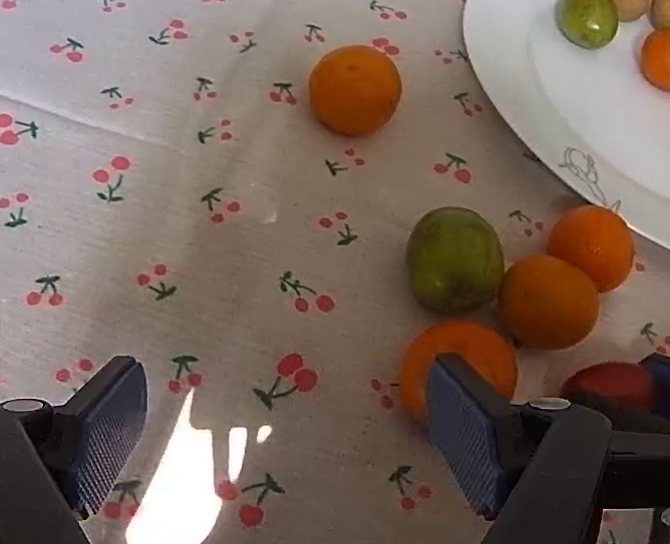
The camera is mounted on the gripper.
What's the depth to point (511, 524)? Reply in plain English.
In this image, the depth of point (511, 524) is roughly 7.5 centimetres.
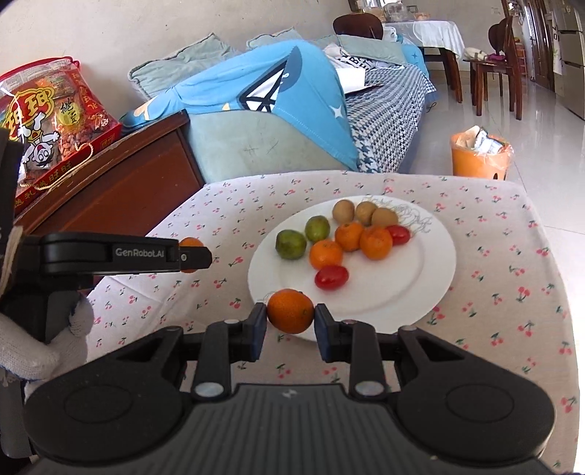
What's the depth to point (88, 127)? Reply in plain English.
In this image, the depth of point (88, 127) is roughly 45.0 centimetres.
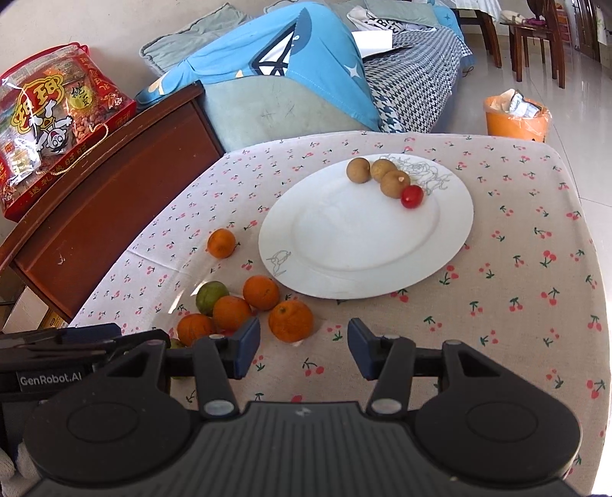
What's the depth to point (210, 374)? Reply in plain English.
In this image, the depth of point (210, 374) is roughly 6.9 centimetres.
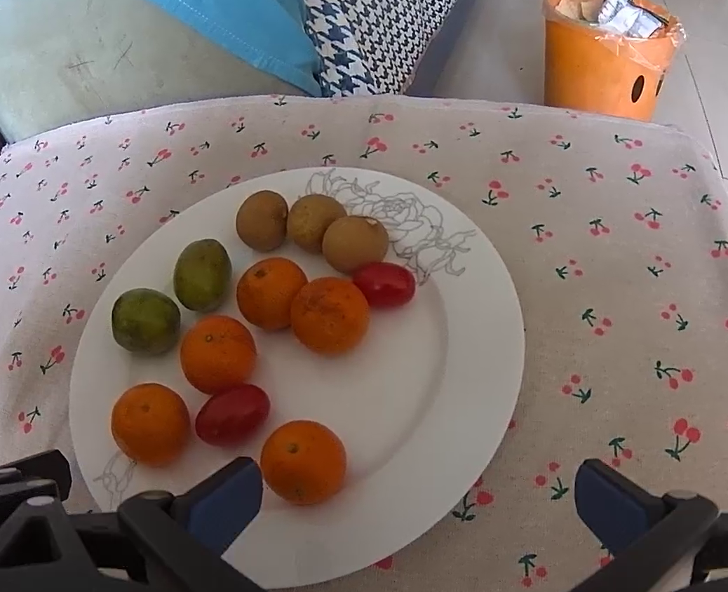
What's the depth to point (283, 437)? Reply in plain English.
In this image, the depth of point (283, 437) is roughly 17.1 centimetres.
